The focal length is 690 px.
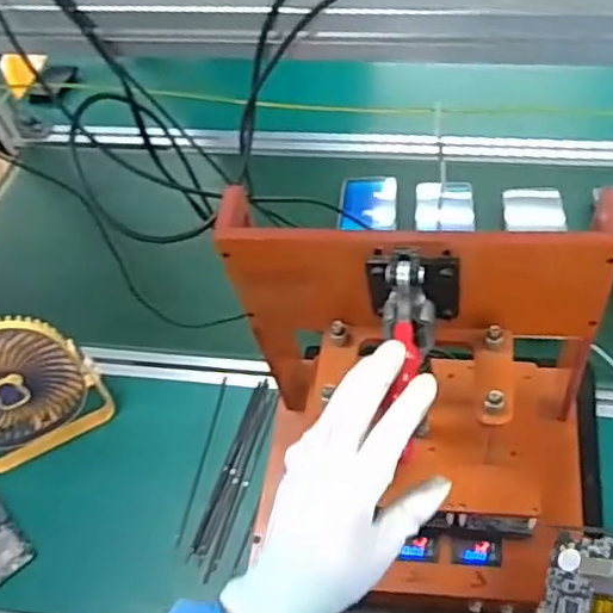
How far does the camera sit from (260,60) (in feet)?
1.75

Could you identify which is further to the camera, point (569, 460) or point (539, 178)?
point (539, 178)

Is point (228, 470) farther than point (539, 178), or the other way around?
point (539, 178)

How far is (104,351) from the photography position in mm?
960

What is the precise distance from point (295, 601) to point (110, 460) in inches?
19.88

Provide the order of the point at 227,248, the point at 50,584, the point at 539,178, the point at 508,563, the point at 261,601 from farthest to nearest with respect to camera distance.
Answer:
the point at 539,178
the point at 50,584
the point at 508,563
the point at 227,248
the point at 261,601

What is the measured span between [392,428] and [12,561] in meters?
0.56

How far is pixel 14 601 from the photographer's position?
2.482 feet

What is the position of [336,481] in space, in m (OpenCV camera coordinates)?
(0.018, 0.104, 0.404)

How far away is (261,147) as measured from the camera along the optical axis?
860mm

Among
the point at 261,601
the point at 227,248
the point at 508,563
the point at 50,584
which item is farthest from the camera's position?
the point at 50,584

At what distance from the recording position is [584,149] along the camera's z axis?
113.3 centimetres

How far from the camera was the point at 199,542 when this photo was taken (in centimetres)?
76.1

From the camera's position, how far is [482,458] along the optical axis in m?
0.60

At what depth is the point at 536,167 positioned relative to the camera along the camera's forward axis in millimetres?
1011

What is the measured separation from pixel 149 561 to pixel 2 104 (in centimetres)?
80.2

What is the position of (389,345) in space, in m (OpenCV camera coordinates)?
(0.054, 0.025, 0.439)

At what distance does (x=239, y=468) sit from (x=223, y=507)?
48 millimetres

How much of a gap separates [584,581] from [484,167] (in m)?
0.63

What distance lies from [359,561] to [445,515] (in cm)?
25.3

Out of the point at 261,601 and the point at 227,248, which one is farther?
the point at 227,248

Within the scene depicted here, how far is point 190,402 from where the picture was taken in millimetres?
862

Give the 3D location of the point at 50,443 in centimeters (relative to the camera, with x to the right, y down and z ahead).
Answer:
(-30.3, 16.6, 85.6)
